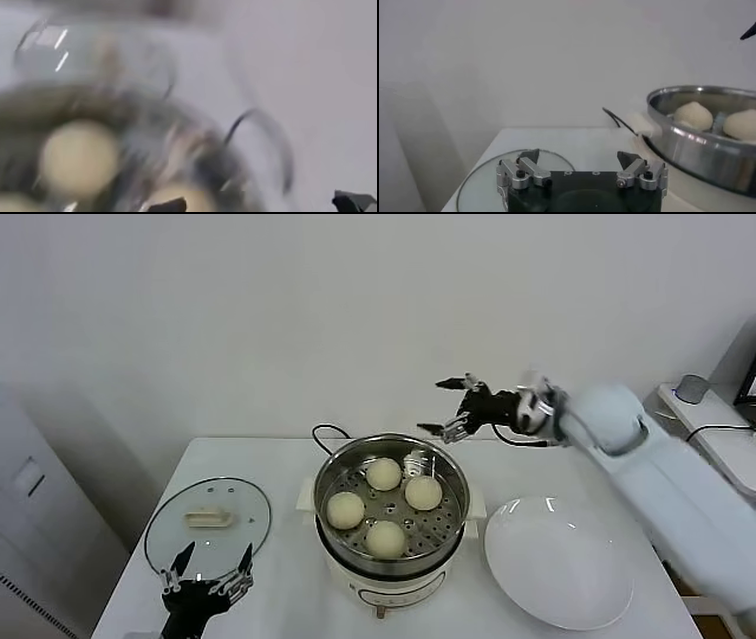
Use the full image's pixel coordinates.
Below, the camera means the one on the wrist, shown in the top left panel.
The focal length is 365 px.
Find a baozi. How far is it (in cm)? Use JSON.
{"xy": [78, 157], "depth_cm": 36.4}
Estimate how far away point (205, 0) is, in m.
1.033
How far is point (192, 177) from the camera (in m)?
0.408
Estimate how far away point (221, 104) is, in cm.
76.4
